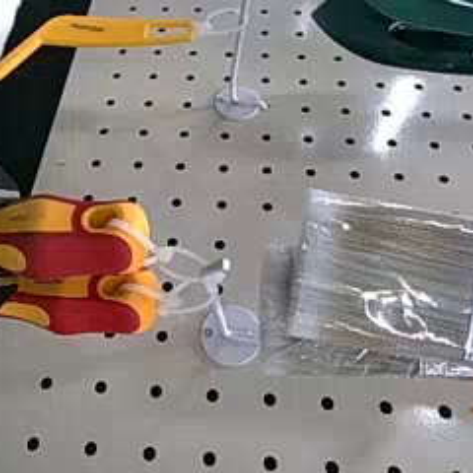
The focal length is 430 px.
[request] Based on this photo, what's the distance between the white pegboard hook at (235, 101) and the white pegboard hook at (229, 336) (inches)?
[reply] ~6.9 inches
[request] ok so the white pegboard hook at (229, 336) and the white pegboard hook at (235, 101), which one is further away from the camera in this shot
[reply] the white pegboard hook at (235, 101)
